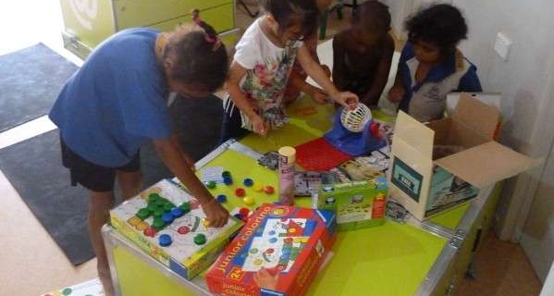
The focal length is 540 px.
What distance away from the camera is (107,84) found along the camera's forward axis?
1.33 m

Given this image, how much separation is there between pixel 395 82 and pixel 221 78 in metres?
1.03

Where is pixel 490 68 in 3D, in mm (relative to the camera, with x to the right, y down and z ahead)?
(844, -313, 2141)

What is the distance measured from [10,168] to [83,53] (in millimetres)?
1106

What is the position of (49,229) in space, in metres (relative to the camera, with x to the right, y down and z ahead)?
(-0.86, 0.31, 2.00)

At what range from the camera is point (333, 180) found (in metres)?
1.60

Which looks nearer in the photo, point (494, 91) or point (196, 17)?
point (196, 17)

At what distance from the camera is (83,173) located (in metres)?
1.53

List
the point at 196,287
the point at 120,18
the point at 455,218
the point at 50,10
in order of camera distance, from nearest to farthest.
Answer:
the point at 196,287
the point at 455,218
the point at 120,18
the point at 50,10

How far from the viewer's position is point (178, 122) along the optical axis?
2.62 metres

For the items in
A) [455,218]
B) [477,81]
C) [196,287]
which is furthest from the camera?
[477,81]

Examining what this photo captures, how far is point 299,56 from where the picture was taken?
1832mm

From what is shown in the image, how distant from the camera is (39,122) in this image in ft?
8.68

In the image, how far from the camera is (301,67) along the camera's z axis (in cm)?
194

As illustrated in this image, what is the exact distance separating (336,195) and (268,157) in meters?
0.38

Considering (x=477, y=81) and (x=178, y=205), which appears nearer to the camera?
(x=178, y=205)

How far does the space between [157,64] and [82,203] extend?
108 cm

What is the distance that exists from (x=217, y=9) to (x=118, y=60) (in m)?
2.00

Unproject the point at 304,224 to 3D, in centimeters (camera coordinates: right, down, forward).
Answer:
(7, 19, 131)

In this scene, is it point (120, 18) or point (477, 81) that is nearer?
point (477, 81)

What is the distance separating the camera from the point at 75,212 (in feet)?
6.81

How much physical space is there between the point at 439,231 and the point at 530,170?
1.95 ft

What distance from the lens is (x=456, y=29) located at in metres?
1.76
